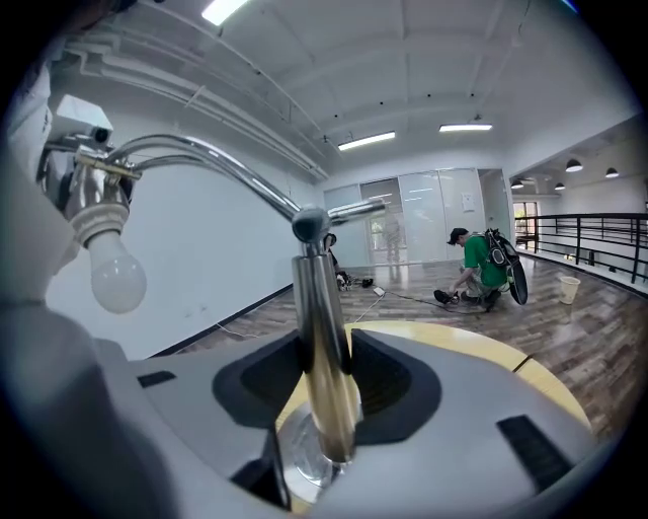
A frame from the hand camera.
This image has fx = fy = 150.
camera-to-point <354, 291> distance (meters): 2.53
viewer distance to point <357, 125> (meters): 3.06
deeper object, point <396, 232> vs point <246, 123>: point <396, 232>
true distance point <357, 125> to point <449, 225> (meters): 3.48
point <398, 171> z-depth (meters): 3.74
